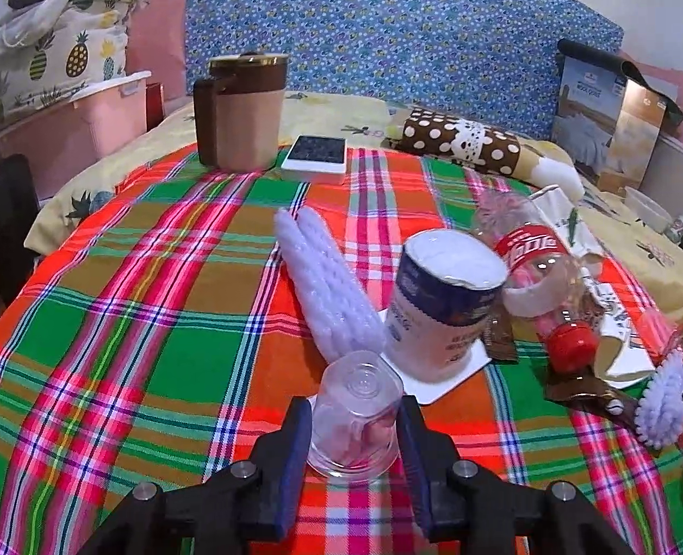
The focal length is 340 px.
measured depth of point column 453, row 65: 113 cm
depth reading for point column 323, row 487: 11 cm
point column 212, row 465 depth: 11 cm
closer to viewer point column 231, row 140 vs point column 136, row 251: point column 136, row 251
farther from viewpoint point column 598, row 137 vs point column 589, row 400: point column 598, row 137
